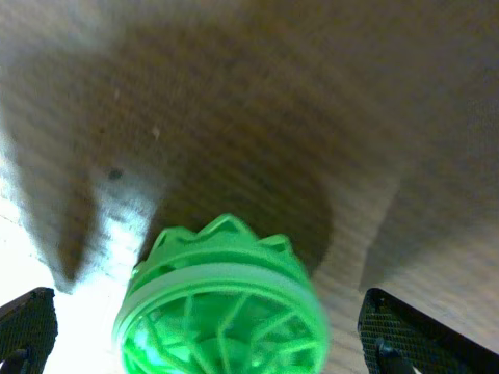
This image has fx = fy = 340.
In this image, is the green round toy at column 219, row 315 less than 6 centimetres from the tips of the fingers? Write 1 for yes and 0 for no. 1
